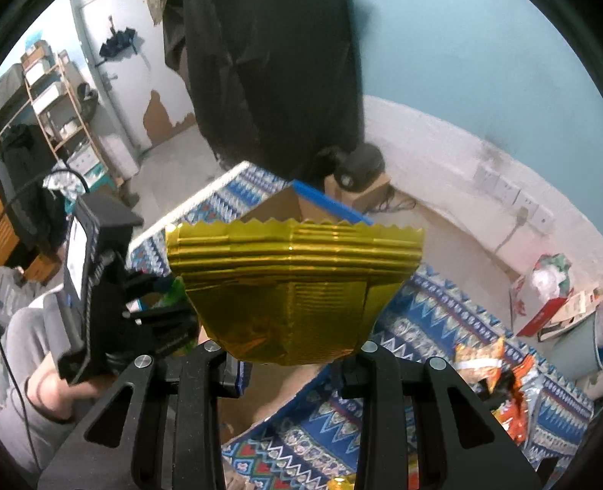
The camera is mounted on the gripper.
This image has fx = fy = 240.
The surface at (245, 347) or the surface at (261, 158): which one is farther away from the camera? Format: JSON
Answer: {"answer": "surface at (261, 158)"}
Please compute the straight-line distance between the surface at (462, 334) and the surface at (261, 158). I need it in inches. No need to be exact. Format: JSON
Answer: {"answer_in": 28}
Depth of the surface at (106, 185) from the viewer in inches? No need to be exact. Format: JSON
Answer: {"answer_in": 40}
